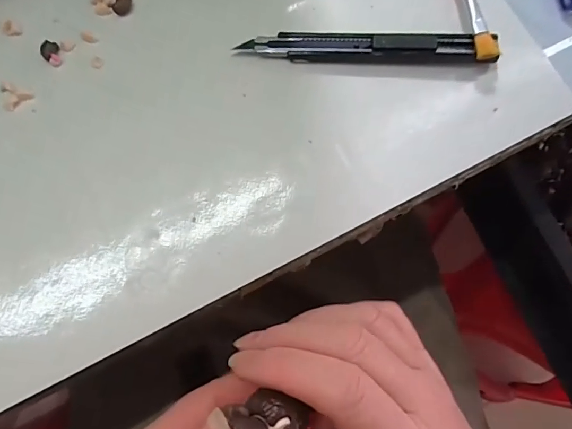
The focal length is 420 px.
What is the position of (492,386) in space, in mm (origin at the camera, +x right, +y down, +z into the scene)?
(408, 340, 835)

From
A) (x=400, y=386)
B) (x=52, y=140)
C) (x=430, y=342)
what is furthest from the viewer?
(x=430, y=342)

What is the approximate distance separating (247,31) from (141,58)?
63 mm

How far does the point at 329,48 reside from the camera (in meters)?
0.237

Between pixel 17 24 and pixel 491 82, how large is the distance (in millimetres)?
268

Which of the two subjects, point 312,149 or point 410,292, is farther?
point 410,292

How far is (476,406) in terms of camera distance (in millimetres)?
406

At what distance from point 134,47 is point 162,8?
0.029 m

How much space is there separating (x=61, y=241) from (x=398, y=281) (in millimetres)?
339

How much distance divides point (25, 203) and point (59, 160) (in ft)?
0.090

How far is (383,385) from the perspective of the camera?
163 millimetres

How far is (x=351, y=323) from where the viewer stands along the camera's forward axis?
6.84 inches

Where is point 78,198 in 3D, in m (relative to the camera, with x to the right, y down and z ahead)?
(-0.106, -0.008, 0.215)

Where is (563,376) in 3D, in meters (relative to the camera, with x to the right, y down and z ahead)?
(0.320, 0.187, 0.487)

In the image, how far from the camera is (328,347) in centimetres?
16.5

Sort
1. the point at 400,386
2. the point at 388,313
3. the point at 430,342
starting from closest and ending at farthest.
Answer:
the point at 400,386, the point at 388,313, the point at 430,342

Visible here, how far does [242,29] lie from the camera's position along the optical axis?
0.251 meters

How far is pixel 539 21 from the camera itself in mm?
250

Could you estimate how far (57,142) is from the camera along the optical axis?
0.224 metres

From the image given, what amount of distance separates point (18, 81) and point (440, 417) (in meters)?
0.265

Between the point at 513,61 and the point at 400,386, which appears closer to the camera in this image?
the point at 400,386

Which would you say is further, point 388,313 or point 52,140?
point 52,140

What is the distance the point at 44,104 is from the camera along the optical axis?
0.751 ft
